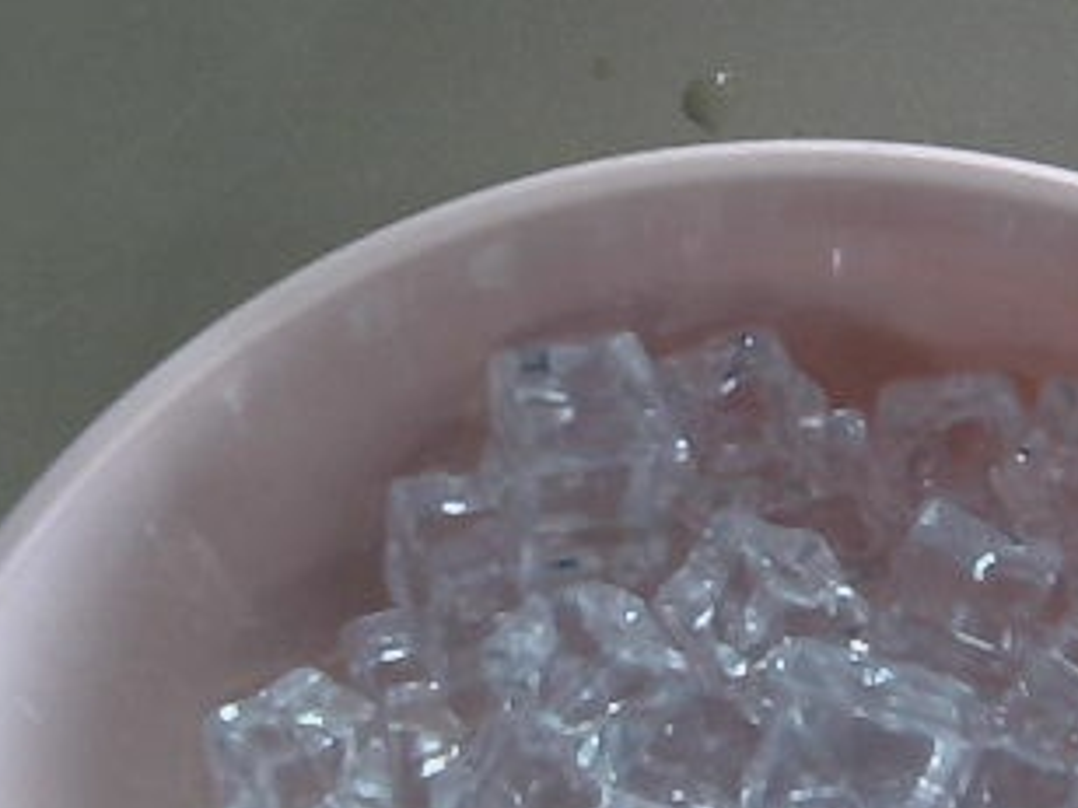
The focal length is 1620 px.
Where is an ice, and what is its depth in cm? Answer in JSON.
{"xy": [761, 585], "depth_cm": 20.9}
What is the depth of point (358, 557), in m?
0.215
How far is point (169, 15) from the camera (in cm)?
25.9
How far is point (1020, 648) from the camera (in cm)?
20.6
